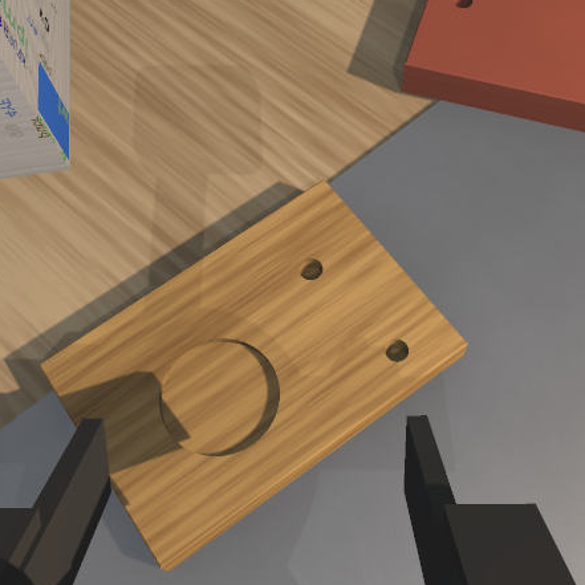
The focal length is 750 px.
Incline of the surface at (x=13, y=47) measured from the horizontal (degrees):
90
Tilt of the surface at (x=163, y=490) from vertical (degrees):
90
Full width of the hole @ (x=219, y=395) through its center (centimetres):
3
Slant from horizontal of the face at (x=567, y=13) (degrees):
0
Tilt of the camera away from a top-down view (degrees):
24
